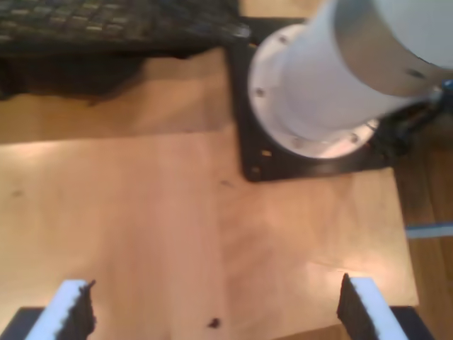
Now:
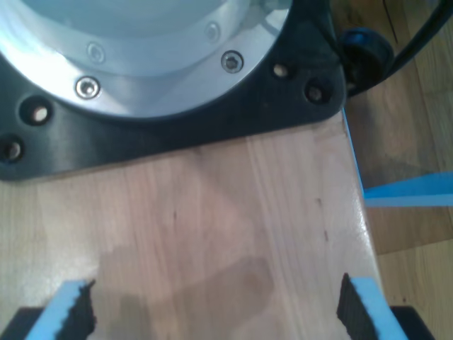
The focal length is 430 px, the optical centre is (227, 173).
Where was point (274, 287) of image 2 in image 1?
[362, 243]
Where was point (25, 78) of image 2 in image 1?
[271, 137]
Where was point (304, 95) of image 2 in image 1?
[377, 157]
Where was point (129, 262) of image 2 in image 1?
[300, 225]
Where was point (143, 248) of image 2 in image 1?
[306, 219]
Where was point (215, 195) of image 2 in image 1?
[337, 198]
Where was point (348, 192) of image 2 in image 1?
[394, 203]
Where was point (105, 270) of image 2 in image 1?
[290, 228]
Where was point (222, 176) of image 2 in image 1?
[340, 189]
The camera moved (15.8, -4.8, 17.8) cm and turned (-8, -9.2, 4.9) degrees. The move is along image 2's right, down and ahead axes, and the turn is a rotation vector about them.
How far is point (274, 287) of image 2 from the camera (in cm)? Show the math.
In image 1: (362, 243)
Lens distortion: small
Without the rotation = (362, 243) rotated by (8, 9.2, -4.9) degrees = (444, 169)
Shift in x = 444 − 274 = 170 px
Pixels from centre = 444 − 227 = 217 px
Depth = (focal length × move right − pixels from centre × move ahead) ÷ shift = (430 × 15.8 − 217 × 17.8) ÷ 170 = (6794 − 3862.6) ÷ 170 = 2931.4 ÷ 170 = 17.2 cm
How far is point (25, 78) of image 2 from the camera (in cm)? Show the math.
In image 1: (271, 137)
Lens distortion: small
Without the rotation = (271, 137) rotated by (8, 9.2, -4.9) degrees = (338, 66)
Shift in x = 338 − 25 = 313 px
Pixels from centre = 338 − 227 = 111 px
Depth = (focal length × move right − pixels from centre × move ahead) ÷ shift = (430 × 15.8 − 111 × 17.8) ÷ 313 = (6794 − 1975.8) ÷ 313 = 4818.2 ÷ 313 = 15.4 cm
